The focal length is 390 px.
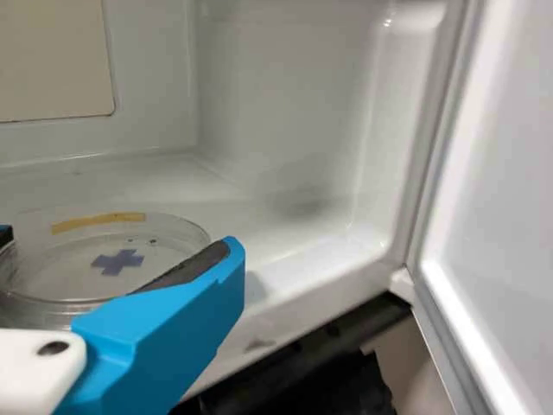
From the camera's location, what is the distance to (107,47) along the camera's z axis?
1.110 feet

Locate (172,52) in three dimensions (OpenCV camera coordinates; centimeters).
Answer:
(-9.7, -14.5, 36.7)

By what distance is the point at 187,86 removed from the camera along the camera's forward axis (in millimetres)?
385

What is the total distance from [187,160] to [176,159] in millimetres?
11

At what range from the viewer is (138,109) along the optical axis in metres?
0.373

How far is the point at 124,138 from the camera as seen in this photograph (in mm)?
377

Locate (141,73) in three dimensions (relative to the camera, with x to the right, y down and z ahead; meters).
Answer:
(-0.125, -0.123, 0.361)

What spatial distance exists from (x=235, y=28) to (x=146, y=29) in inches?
3.26

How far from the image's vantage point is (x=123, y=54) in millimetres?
348

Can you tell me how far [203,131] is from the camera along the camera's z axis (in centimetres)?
39.6

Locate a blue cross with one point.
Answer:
(117, 262)

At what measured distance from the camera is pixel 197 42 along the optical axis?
1.213ft

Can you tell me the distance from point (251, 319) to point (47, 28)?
28.7 centimetres

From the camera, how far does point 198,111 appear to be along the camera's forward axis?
394 mm

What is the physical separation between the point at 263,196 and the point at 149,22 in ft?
0.620

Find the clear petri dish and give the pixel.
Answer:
(65, 280)
